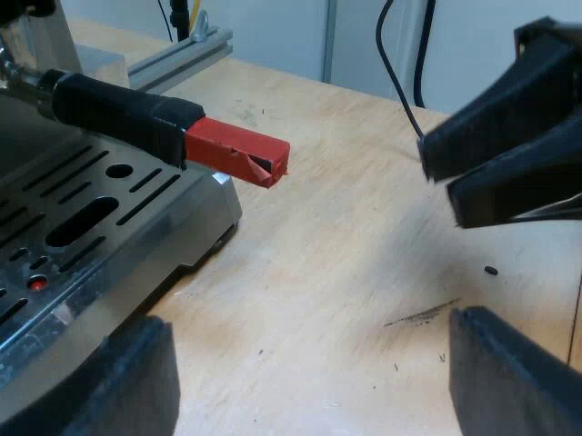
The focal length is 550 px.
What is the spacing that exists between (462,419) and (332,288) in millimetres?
282

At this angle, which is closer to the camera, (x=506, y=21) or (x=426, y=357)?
(x=426, y=357)

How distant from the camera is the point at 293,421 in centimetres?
31.1

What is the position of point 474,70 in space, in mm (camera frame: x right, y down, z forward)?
(404, -372, 1276)

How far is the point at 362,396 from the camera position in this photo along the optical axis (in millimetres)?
327

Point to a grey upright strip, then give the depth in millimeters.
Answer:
(330, 36), 1302 millimeters

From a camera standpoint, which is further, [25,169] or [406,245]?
[406,245]

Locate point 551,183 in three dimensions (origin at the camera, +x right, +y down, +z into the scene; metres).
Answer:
(0.097, -0.018, 0.213)

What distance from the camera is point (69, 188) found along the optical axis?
0.38m

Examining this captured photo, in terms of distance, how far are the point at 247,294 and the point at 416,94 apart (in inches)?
42.83

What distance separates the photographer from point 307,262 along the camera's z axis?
415 millimetres

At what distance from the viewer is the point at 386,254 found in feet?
1.40

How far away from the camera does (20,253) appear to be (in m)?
0.33

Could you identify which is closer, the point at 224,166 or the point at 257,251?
the point at 224,166

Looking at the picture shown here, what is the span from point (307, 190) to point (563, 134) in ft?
0.97

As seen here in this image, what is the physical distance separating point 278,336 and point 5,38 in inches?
8.93

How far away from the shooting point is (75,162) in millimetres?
401

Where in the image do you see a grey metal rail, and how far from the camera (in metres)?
[177, 56], 0.636 metres

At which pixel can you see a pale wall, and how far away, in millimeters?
[274, 32], 1257 millimeters

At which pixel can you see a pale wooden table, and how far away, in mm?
[346,263], 417 mm

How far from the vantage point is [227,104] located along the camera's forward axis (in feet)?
2.01
